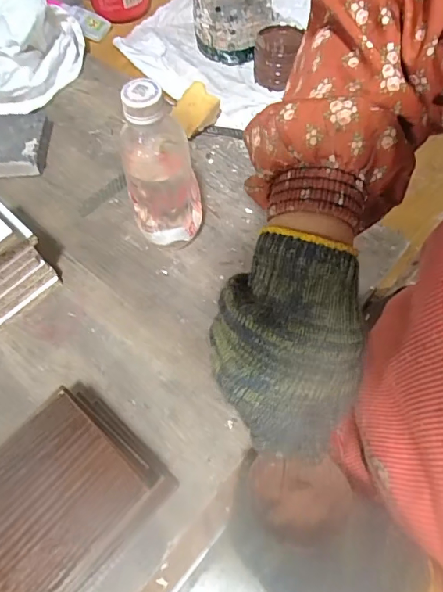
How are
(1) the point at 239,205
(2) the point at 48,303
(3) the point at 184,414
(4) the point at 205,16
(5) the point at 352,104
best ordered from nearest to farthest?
(5) the point at 352,104 < (3) the point at 184,414 < (2) the point at 48,303 < (1) the point at 239,205 < (4) the point at 205,16

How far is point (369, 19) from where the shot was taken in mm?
240

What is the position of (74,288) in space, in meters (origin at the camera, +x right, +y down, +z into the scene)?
(-0.139, -0.007, 0.437)

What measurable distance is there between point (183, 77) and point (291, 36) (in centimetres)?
14.1

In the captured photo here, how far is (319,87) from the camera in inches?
9.69

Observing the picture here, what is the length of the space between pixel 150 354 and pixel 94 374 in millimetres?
49

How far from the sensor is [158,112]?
32.1 cm

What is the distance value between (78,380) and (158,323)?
84 mm

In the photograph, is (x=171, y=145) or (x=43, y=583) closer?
(x=43, y=583)

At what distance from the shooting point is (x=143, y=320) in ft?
1.392

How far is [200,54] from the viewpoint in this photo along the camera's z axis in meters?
0.597

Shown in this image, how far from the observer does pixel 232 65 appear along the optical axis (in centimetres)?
58.6

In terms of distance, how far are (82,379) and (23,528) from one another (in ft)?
0.418

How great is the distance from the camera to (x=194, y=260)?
448 mm

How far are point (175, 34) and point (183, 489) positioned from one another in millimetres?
572

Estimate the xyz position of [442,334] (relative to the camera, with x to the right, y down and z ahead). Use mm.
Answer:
(112, 19, 240)

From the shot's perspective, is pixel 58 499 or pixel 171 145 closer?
pixel 58 499

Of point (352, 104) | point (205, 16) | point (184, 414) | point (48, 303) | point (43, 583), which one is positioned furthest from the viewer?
point (205, 16)

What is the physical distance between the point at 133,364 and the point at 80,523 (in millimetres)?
137

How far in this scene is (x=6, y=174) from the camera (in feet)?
1.646

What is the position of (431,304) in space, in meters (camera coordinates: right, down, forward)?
(0.112, 0.004, 0.252)

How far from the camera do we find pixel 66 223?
472 mm
